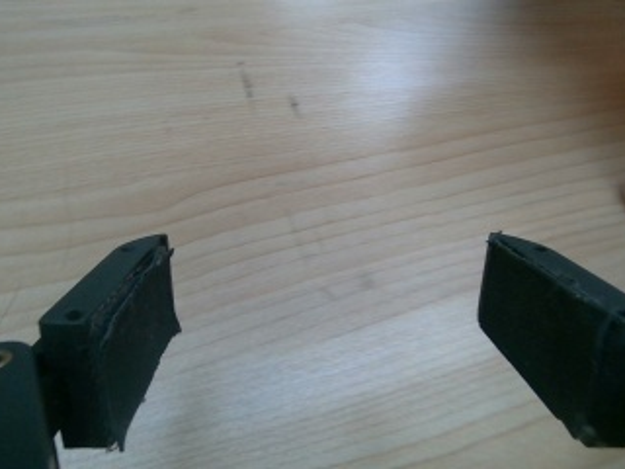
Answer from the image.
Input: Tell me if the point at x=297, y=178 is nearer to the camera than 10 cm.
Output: nope
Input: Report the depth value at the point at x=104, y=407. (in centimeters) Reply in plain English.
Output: Measured from the camera, the point at x=104, y=407 is 6.4 cm away.
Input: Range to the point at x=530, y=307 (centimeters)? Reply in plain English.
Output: Relative to the camera, the point at x=530, y=307 sits at a depth of 8.6 cm.
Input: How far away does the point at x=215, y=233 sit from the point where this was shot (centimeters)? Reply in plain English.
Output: The point at x=215, y=233 appears at a camera distance of 16.7 cm.
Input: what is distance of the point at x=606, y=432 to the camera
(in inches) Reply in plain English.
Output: The point at x=606, y=432 sits 2.9 in from the camera.
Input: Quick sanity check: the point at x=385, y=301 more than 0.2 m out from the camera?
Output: nope
